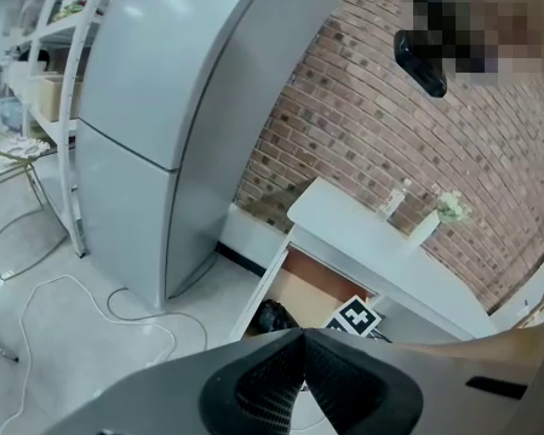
nearer the camera, the surface at (258, 171) or the surface at (178, 144): the surface at (178, 144)
Euclidean distance the surface at (187, 146) to the surface at (202, 249): 641 millimetres
estimated depth of the surface at (187, 146): 438 millimetres
camera range to the surface at (202, 249): 956 millimetres
measured distance the surface at (258, 171) to the surface at (224, 108): 499 millimetres
camera-to-surface at (224, 108) distance: 486 millimetres
depth to the surface at (219, 267): 1090 millimetres
Euclidean the surface at (178, 144)–the surface at (219, 267): 842 millimetres
